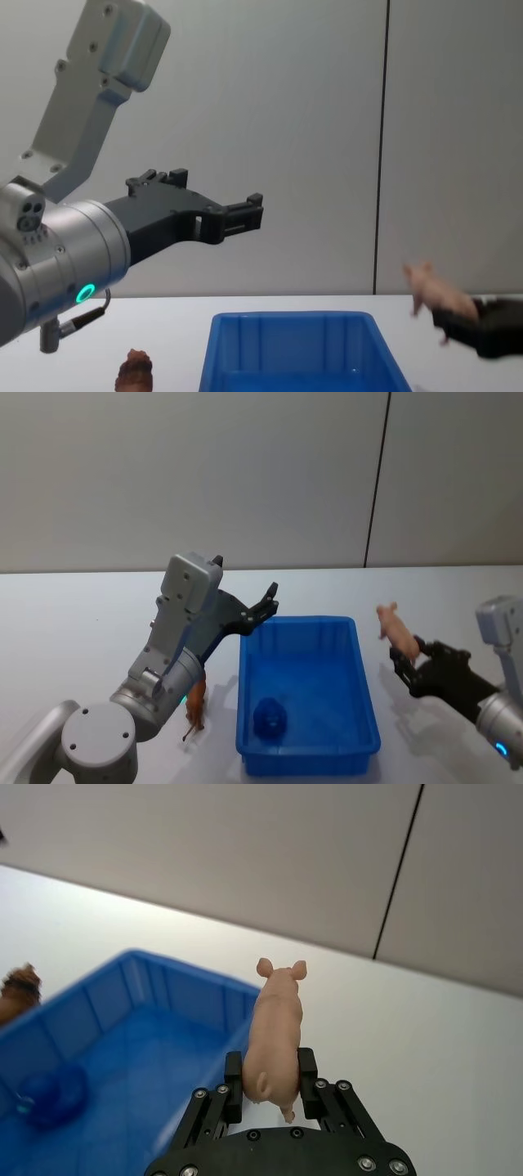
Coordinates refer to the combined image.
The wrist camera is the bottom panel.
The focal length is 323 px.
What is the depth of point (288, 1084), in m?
0.16
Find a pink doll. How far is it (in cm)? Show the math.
Position in the image: (277, 1027)
Edge pixels: (249, 1037), (300, 1041)
Apparent size = sqrt((300 - 249)^2 + (1041 - 1037)^2) = 51 px
Physical size: about 2.7 cm
Depth = focal length * physical size / apparent size = 323 * 2.7 / 51 = 17.1 cm
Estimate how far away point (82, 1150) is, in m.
0.25
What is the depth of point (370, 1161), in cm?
10.0
